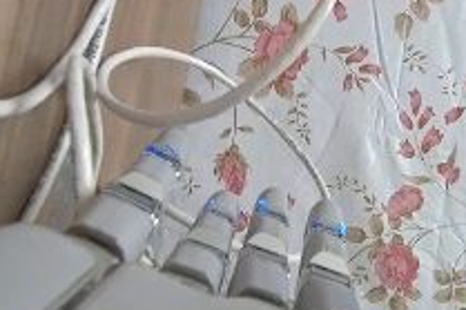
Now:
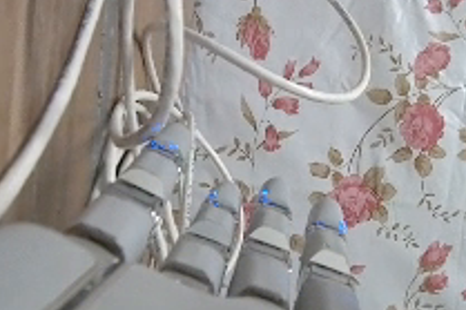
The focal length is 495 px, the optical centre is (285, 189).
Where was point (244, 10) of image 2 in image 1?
[222, 147]
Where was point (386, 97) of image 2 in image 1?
[361, 235]
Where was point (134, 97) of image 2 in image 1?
hidden
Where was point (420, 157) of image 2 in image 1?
[395, 297]
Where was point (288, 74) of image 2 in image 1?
hidden
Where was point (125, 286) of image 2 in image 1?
on the gripper
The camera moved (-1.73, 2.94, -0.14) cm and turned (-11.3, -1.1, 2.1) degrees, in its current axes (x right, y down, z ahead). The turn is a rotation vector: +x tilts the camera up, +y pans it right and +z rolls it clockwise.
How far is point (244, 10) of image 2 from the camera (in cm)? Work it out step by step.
Same point in image 1: (222, 147)
Lens distortion: small, but non-square pixels can throw off triangulation
Depth ≈ 50.1 cm
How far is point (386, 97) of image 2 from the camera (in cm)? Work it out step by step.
Same point in image 1: (361, 235)
Lens distortion: small, but non-square pixels can throw off triangulation
Depth ≈ 52.9 cm
